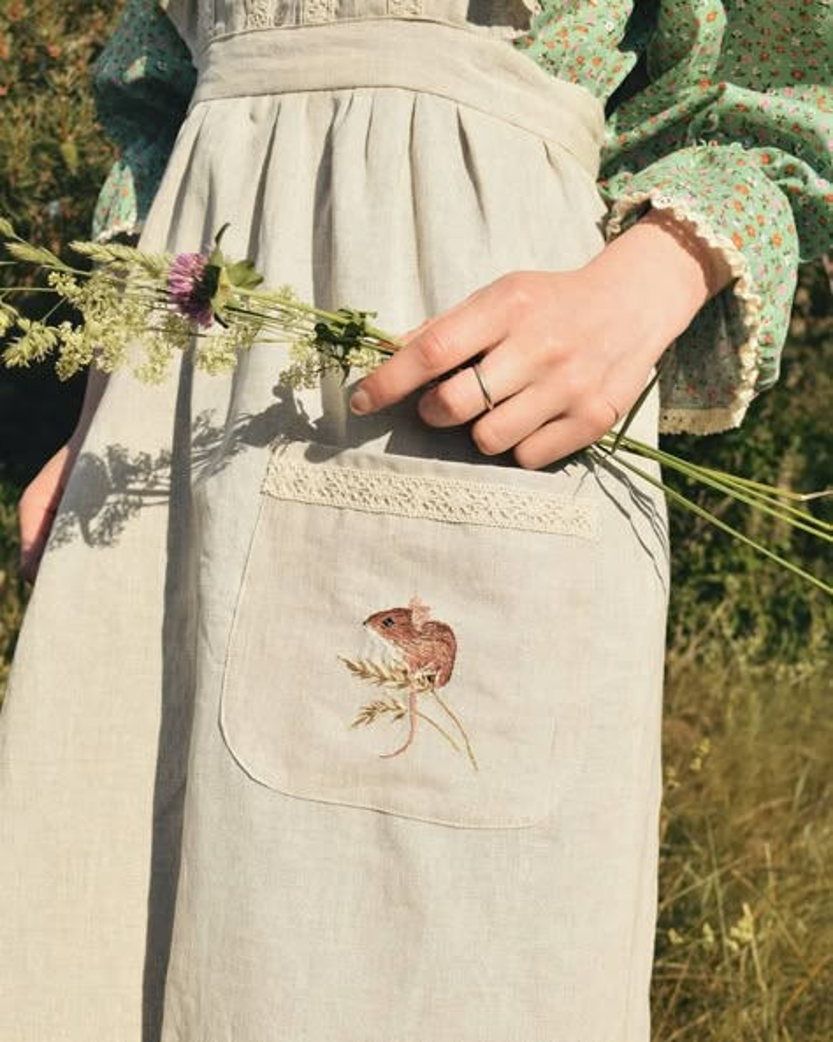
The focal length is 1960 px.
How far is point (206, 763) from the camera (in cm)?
86.3
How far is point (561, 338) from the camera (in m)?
0.87
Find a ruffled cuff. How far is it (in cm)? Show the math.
Pixel: (744, 304)
Opposite edges: (709, 146), (733, 424)
Size in the image = √((733 - 709)² + (424 - 146)²) = 279 px
True size ≈ 13.7 cm
Depth = focal length · true size / size in the image = 1960 · 13.7 / 279 = 96.2 cm
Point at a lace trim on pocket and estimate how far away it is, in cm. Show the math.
Pixel: (431, 499)
Opposite edges: (266, 475), (596, 521)
Size in the image = √((596 - 266)² + (521 - 475)²) = 333 px
True size ≈ 14.8 cm
Depth = focal length · true size / size in the image = 1960 · 14.8 / 333 = 87.1 cm
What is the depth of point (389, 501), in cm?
86.6
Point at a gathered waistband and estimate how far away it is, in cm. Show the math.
Pixel: (406, 69)
Opposite edges: (210, 44), (603, 108)
Size in the image = √((603 - 210)² + (108 - 44)²) = 398 px
True size ≈ 19.5 cm
Depth = focal length · true size / size in the image = 1960 · 19.5 / 398 = 96.0 cm
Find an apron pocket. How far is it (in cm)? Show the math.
Pixel: (413, 636)
Opposite edges: (308, 443), (512, 826)
Size in the image = √((512 - 308)² + (826 - 443)²) = 434 px
True size ≈ 19.0 cm
Depth = focal length · true size / size in the image = 1960 · 19.0 / 434 = 85.8 cm
